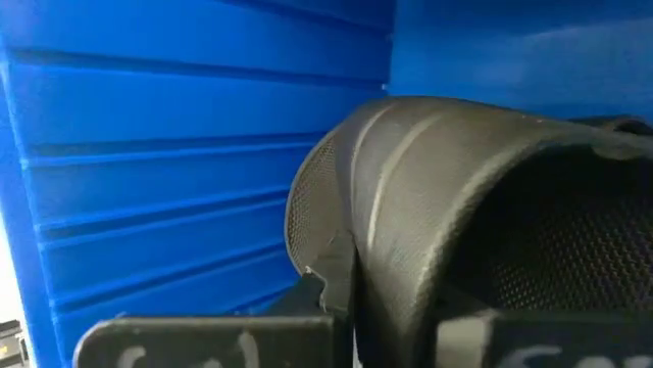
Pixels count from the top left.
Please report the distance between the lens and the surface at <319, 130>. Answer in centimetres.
18.1 centimetres

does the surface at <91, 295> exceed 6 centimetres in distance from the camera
yes

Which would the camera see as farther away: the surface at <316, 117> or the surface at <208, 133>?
the surface at <316, 117>

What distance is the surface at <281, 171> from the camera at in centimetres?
17.4 centimetres

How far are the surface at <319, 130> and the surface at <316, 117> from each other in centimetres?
0.7 centimetres

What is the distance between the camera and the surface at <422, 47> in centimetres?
19.4 centimetres

